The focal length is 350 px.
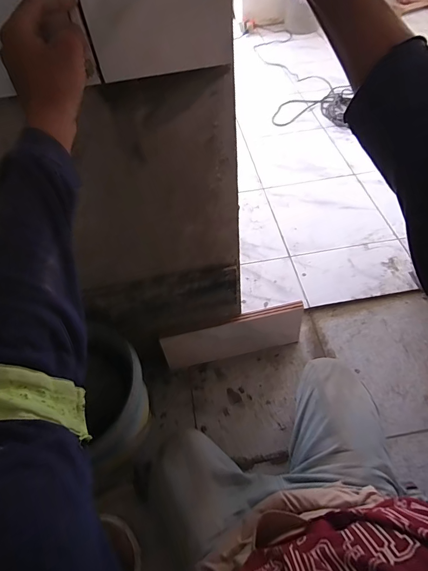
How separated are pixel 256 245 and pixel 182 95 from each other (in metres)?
0.835

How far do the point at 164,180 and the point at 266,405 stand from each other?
0.662m

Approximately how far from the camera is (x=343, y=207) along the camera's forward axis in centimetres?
143.4

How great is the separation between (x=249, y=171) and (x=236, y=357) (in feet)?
2.927

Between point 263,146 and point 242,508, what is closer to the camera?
point 242,508

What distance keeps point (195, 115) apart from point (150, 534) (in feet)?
2.796

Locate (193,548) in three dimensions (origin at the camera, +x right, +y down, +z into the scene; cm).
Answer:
(-3.4, 42.5, 56.0)

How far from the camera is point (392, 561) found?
0.720 ft

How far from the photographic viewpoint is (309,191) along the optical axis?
1464 millimetres

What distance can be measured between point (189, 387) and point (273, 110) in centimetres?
153.5

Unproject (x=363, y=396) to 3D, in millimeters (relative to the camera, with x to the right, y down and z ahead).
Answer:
(309, 230, 715)

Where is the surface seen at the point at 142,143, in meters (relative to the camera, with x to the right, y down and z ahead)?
(-0.107, -0.215, 0.522)

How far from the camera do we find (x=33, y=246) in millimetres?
293

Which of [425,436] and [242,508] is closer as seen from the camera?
[242,508]

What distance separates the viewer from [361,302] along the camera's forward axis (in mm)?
1120

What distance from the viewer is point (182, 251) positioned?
0.705 meters

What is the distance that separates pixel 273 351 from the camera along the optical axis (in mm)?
1043

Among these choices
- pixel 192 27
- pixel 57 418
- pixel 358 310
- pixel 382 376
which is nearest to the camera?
pixel 57 418

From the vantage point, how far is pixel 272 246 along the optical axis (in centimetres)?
126.3

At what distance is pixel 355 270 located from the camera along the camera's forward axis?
1.226 metres

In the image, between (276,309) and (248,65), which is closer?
(276,309)

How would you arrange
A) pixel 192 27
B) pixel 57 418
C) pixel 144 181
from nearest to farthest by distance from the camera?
1. pixel 57 418
2. pixel 192 27
3. pixel 144 181

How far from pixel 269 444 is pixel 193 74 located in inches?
32.54
